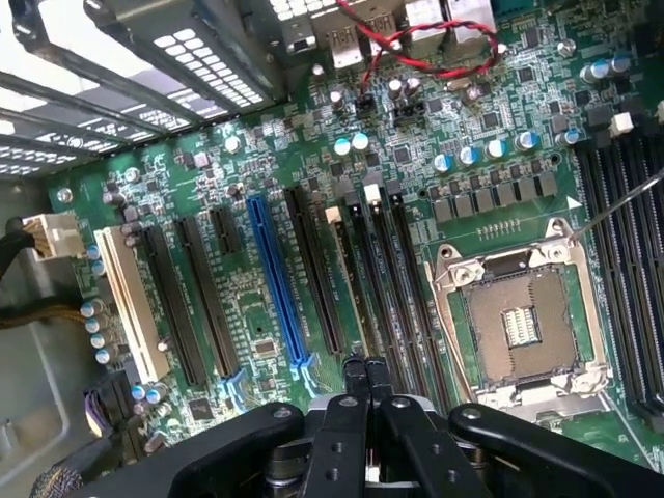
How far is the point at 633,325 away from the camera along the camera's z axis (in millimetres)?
205

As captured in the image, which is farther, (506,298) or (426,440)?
(506,298)

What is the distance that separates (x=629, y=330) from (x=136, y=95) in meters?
0.252

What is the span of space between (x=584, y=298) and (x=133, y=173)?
9.63 inches

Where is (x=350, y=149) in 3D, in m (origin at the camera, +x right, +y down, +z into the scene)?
(0.009, -0.051, 0.202)

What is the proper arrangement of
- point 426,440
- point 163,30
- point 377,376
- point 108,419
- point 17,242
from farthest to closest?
point 108,419 > point 17,242 > point 377,376 > point 163,30 > point 426,440

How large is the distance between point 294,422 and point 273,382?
13.4cm

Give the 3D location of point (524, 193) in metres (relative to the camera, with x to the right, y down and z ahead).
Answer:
(0.094, -0.029, 0.197)

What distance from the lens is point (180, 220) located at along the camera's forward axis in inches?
8.30

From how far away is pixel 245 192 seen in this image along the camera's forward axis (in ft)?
0.711

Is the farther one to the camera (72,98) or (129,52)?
(72,98)

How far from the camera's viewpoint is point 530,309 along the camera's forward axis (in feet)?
0.687

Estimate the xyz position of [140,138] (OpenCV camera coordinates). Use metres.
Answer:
(-0.098, -0.059, 0.208)

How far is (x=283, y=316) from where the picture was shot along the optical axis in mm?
213

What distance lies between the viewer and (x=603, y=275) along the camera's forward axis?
0.664 ft

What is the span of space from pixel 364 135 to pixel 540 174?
0.291 ft

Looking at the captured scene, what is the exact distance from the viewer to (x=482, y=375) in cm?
21.4

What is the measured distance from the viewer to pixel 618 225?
0.196 meters

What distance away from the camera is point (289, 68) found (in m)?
0.205

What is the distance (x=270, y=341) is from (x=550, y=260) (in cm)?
15.1

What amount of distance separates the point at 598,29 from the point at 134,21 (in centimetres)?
20.3

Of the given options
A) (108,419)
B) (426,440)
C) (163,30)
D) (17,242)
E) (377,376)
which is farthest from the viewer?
(108,419)
